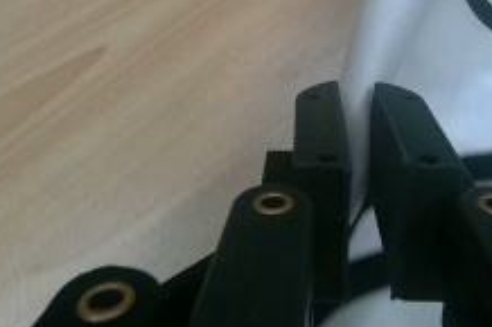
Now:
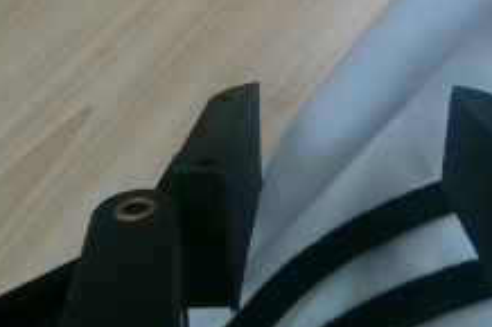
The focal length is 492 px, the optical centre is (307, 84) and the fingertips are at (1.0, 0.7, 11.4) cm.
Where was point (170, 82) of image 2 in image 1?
[186, 39]
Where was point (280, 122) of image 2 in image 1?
[286, 91]
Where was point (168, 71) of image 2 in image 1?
[185, 29]
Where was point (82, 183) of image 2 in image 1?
[89, 112]
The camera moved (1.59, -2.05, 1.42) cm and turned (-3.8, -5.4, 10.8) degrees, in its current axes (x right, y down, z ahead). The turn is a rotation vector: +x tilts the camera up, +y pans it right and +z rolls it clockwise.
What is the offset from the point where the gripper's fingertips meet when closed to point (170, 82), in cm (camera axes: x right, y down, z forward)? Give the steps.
Same point in image 1: (186, 39)
Lens distortion: small
Corrected for the turn = (186, 39) rotated by (3.8, 5.4, -10.8) degrees = (224, 26)
Disparity in y = 26 − 82 = -56 px
Pixels from centre = 26 − 84 = -58 px
Depth = (focal length × move down − pixels from centre × move ahead) ÷ disparity = (492 × (-2.05) − (-58) × 1.42) ÷ (-56) = (-1008.6 − (-82.36)) ÷ (-56) = -926.24 ÷ (-56) = 16.5 cm
Right of the camera = (x − centre x) × depth ÷ focal length = (170 − 307) × 16.5 ÷ 492 = -4.6 cm
Down from the camera = (y − centre y) × depth ÷ focal length = (82 − 84) × 16.5 ÷ 492 = -0.1 cm
Offset = (right, down, depth) − fingertips = (-4.6, -0.1, 16.5) − (1.0, 0.7, 11.4) = (-5.6, -0.8, 5.1) cm
Between the fingers? no
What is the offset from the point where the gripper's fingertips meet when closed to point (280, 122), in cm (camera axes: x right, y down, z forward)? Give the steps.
Same point in image 1: (286, 91)
Lens distortion: small
Corrected for the turn = (286, 91) rotated by (3.8, 5.4, -10.8) degrees = (331, 58)
Disparity in y = 58 − 122 = -64 px
Pixels from centre = 58 − 84 = -26 px
Depth = (focal length × move down − pixels from centre × move ahead) ÷ disparity = (492 × (-2.05) − (-26) × 1.42) ÷ (-64) = (-1008.6 − (-36.92)) ÷ (-64) = -971.68 ÷ (-64) = 15.2 cm
Right of the camera = (x − centre x) × depth ÷ focal length = (280 − 307) × 15.2 ÷ 492 = -0.8 cm
Down from the camera = (y − centre y) × depth ÷ focal length = (122 − 84) × 15.2 ÷ 492 = 1.2 cm
Offset = (right, down, depth) − fingertips = (-0.8, 1.2, 15.2) − (1.0, 0.7, 11.4) = (-1.8, 0.5, 3.8) cm
Between the fingers? no
